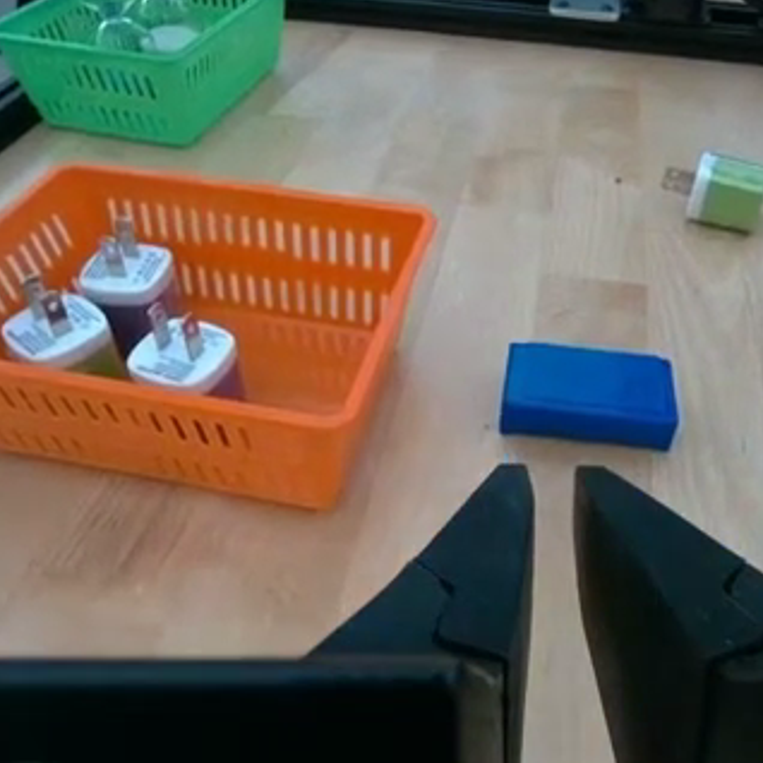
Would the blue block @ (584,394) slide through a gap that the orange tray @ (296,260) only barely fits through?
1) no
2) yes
2)

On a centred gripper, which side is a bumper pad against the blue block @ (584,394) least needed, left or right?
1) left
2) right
1)

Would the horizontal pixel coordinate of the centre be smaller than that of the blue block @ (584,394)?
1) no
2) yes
2)

